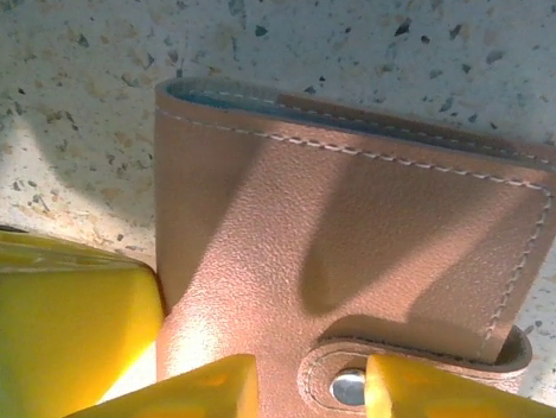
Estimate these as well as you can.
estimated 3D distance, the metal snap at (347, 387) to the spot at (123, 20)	0.086 m
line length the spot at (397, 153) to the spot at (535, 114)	0.030 m
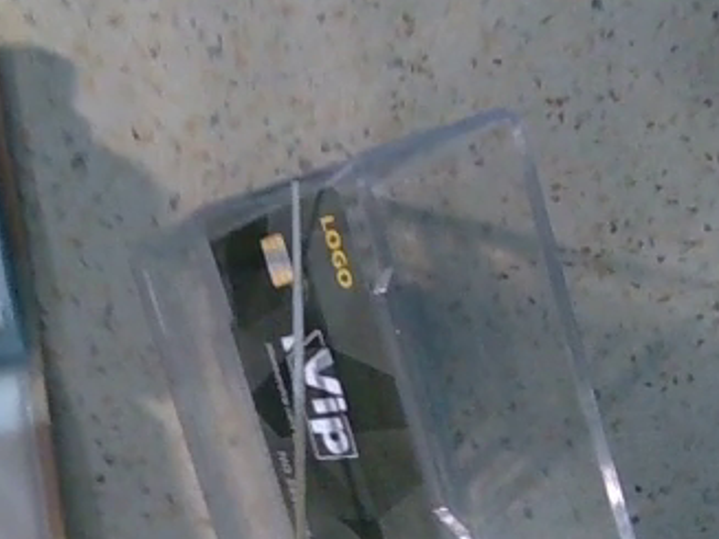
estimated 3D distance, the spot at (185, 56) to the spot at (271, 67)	0.022 m
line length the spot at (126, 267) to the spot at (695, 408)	0.160 m
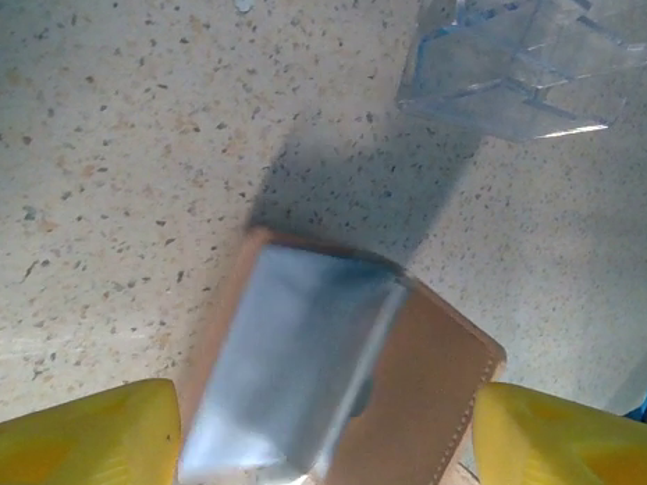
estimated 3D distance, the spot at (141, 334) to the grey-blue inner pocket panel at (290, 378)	0.072 m
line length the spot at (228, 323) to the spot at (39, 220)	0.081 m
